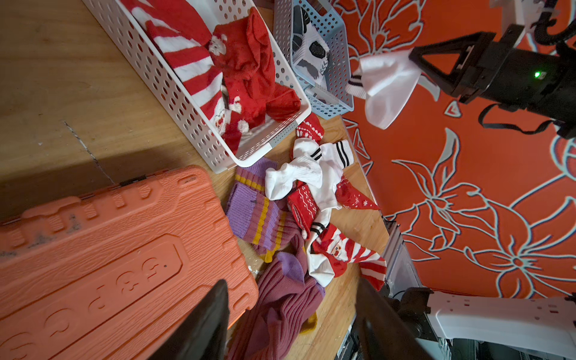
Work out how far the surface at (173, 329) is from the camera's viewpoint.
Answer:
0.198 m
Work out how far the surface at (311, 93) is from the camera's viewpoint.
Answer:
0.446 m
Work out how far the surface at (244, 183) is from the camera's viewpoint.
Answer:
0.341 m
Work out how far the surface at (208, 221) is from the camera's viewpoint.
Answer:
0.242 m
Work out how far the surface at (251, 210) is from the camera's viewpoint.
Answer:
0.324 m
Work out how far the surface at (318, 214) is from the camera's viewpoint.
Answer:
0.397 m
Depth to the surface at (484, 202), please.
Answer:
0.553 m
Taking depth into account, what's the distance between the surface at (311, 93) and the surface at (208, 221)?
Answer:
0.332 m
